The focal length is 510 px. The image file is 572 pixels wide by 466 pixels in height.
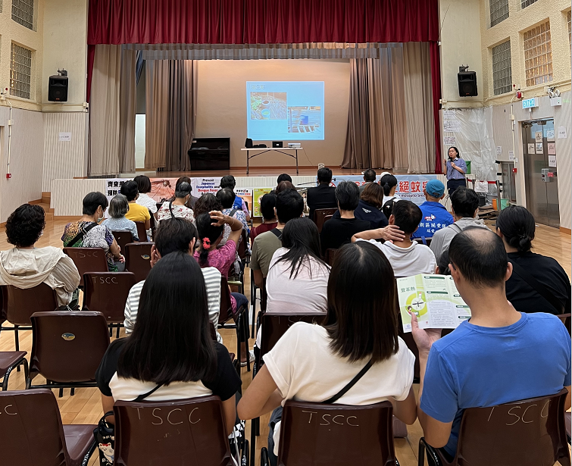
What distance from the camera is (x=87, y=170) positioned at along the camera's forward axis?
452 inches

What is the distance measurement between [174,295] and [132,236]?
3453 millimetres

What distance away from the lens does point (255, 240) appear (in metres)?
3.60

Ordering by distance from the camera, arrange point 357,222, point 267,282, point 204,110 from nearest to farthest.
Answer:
point 267,282
point 357,222
point 204,110

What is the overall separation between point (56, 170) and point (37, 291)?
896 centimetres

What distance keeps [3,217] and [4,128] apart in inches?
68.8

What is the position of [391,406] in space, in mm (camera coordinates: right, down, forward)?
(314, 518, 1524)

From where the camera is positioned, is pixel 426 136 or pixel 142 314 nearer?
pixel 142 314

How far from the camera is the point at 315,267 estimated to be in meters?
2.74

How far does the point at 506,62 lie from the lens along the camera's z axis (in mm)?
10414

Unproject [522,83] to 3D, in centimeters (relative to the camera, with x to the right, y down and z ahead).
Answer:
(451, -284, 973)

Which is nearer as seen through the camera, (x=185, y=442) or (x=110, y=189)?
(x=185, y=442)

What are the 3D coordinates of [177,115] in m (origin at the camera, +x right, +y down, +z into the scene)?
(-3.37, -3.65, 15.88)

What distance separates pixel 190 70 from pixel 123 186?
11397mm

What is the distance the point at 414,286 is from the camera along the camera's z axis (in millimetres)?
2031

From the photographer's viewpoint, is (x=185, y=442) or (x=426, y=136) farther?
(x=426, y=136)

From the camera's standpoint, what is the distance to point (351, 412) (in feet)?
4.94

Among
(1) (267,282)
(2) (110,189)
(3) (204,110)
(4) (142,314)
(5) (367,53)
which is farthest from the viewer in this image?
(3) (204,110)

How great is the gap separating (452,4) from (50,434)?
11647 millimetres

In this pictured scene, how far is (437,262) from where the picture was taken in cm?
368

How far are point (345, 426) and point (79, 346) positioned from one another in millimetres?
1565

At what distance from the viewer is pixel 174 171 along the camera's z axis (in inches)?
621

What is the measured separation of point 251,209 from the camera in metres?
10.4
